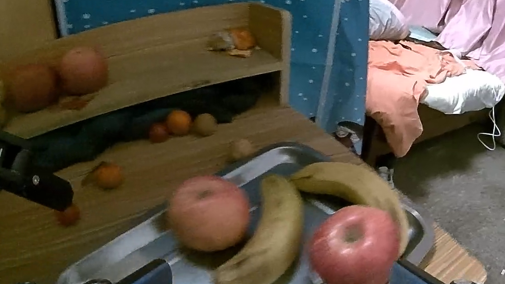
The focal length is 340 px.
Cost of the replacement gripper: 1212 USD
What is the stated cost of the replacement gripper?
1212 USD
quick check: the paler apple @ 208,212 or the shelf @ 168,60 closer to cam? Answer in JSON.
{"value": "paler apple"}
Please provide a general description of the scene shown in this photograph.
A metal tray holding apples and bananas rests on a wooden surface, with a wooden shelf and several other small round fruits behind it. In the background, there is a blue patterned curtain and a bed with orange and white bedding.
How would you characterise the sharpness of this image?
The image is somewhat soft and blurry.
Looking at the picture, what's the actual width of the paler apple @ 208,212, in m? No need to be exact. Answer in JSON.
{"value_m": 0.07}
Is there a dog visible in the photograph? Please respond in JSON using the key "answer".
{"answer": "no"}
